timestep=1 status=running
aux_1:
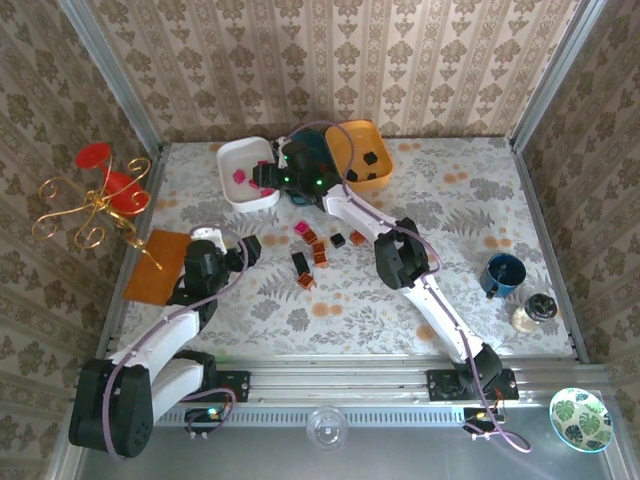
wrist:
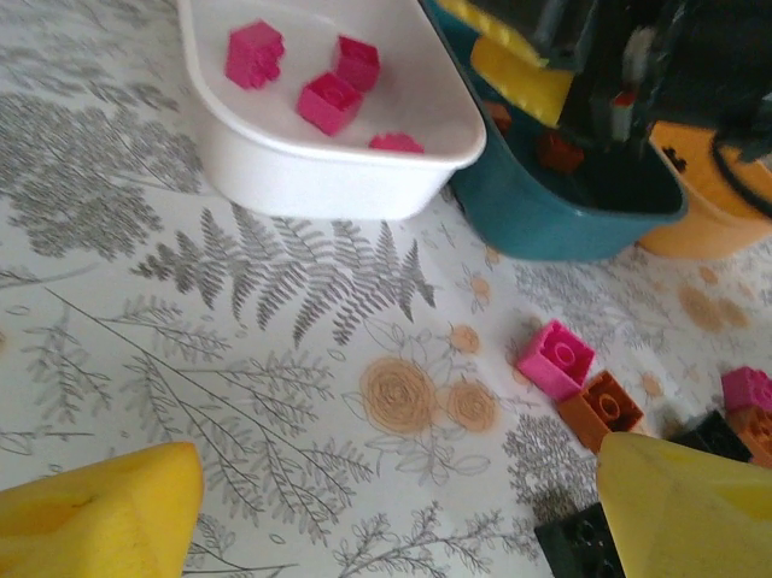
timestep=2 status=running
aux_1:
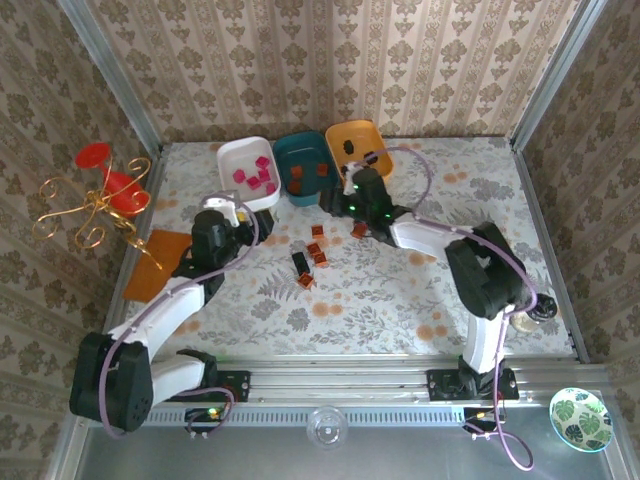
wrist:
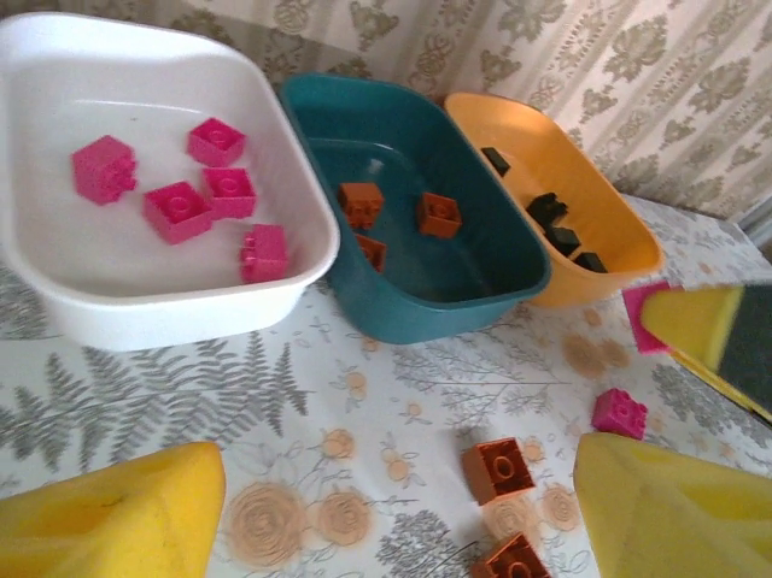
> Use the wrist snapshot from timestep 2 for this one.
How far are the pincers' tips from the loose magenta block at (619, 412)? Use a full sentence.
The loose magenta block at (619, 412) lies roughly 31cm from the fingertips.
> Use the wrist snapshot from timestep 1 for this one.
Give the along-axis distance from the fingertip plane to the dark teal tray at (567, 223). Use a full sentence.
Looking down the gripper's axis, the fingertips are behind the dark teal tray at (567, 223) by 20cm.
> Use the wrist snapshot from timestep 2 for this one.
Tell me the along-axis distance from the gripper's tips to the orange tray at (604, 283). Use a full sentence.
Moving straight along its axis, the tool tip reaches the level of the orange tray at (604, 283) after 28cm.
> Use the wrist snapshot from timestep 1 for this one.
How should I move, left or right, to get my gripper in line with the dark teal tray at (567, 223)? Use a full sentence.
To center on the dark teal tray at (567, 223), the arm must translate right.
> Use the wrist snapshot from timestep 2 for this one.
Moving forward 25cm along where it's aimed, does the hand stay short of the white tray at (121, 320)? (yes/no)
no
